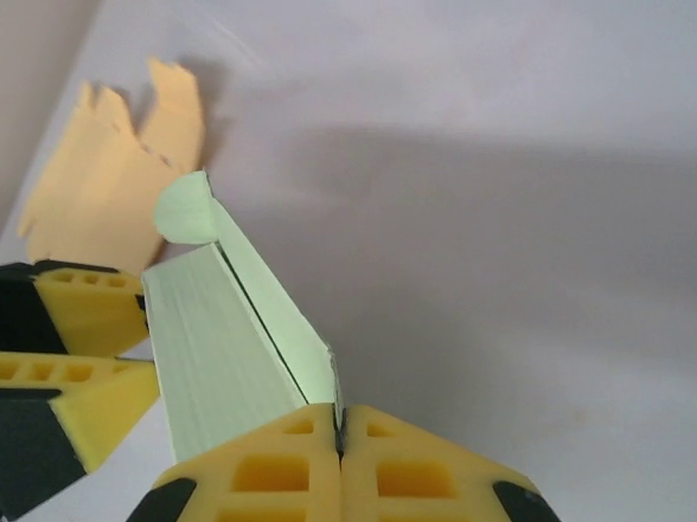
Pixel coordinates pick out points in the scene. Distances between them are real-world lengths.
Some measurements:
A straight line from the spot at [563, 340] to the spot at [298, 95] would be 10 in long.
A straight line from the spot at [479, 18] to the spot at [302, 76] would be 5 in long.
The spot at [11, 210] and the spot at [672, 197] are 30 in apart.
The distance from the camera to the spot at [298, 95] is 13 in.
The photo places the spot at [672, 197] at a depth of 7 in.
Of the spot at [479, 18] and the spot at [302, 76], the one sitting further away is the spot at [302, 76].
Seen from the camera, the spot at [563, 340] lies at a depth of 8 in.
From the camera's viewpoint, the farther of the spot at [11, 210] and the spot at [194, 13] is the spot at [11, 210].
